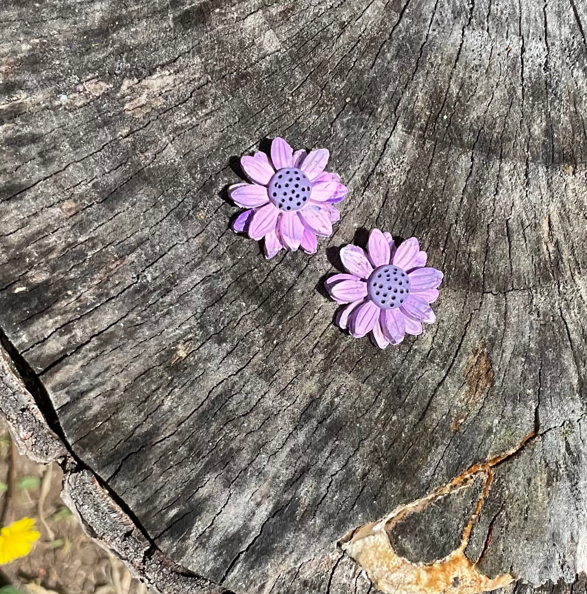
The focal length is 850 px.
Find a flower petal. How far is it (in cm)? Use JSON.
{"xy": [249, 195], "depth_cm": 16.7}
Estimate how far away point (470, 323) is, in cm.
17.0
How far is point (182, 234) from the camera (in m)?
0.163
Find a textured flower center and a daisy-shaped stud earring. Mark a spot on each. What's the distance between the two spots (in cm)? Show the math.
Textured flower center: pixel (388, 287), depth ≈ 17.5 cm
Daisy-shaped stud earring: pixel (287, 198), depth ≈ 17.2 cm
Difference in the image plane ≈ 2.8 cm
Depth difference = 17.5 - 17.2 = 0.3 cm
Straight-line distance = sqrt(difference in the image plane^2 + depth difference^2) = sqrt(2.8^2 + 0.3^2) = 2.8 cm
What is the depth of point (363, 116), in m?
0.171
